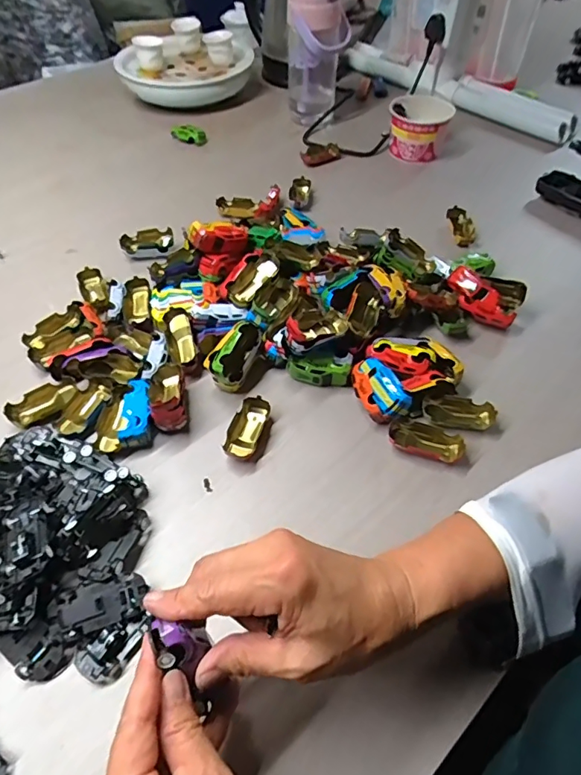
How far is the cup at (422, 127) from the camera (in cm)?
73.7
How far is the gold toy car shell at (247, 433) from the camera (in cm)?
45.0
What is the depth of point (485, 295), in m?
0.511
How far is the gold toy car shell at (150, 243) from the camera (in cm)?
62.0
